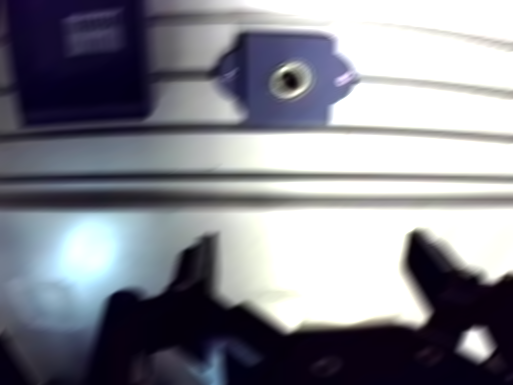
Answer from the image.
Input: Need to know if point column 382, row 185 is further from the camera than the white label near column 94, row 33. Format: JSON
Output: {"estimate": true}
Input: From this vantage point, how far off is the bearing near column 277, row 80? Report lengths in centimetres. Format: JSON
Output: {"estimate_cm": 30.7}
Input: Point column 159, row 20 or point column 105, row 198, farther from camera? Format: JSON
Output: {"estimate": "point column 105, row 198"}
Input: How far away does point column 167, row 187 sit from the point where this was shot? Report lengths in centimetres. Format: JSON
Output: {"estimate_cm": 38.3}
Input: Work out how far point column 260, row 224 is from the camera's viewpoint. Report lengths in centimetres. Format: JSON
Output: {"estimate_cm": 39.4}
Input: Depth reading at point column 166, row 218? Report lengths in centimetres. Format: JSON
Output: {"estimate_cm": 38.4}
